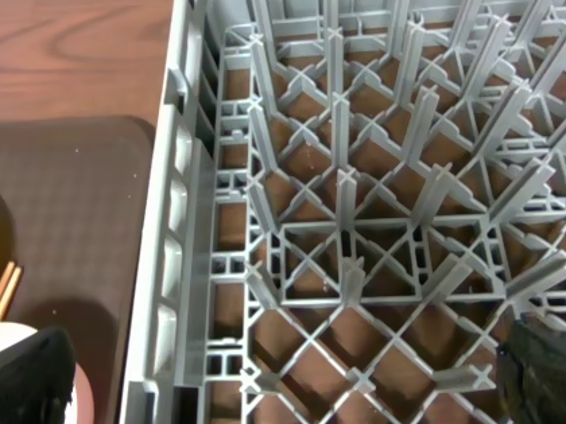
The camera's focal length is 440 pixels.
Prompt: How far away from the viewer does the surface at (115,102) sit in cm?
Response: 40.0

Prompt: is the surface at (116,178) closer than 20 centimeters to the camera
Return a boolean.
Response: False

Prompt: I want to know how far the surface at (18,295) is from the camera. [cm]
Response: 33.3

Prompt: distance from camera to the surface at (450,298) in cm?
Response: 28.7

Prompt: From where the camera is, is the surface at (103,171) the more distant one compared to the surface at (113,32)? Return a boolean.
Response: False

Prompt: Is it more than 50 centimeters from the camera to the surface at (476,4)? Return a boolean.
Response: False

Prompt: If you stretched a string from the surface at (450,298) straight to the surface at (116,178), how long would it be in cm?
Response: 27.4

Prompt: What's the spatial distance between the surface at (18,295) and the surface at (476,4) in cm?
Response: 41.8

